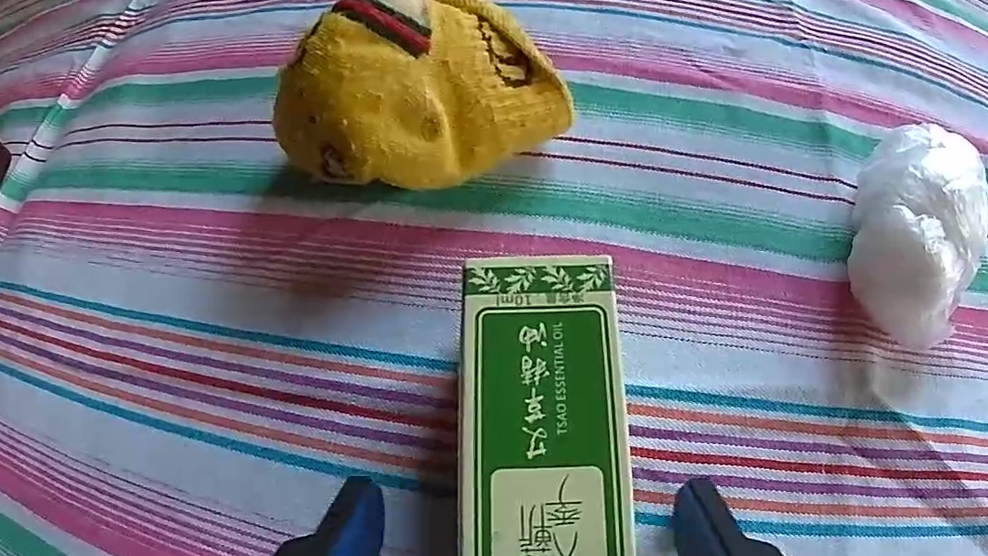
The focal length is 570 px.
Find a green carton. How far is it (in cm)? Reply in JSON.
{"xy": [544, 430], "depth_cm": 10.2}
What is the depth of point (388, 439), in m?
0.131
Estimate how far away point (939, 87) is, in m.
0.178
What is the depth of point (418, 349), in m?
0.141
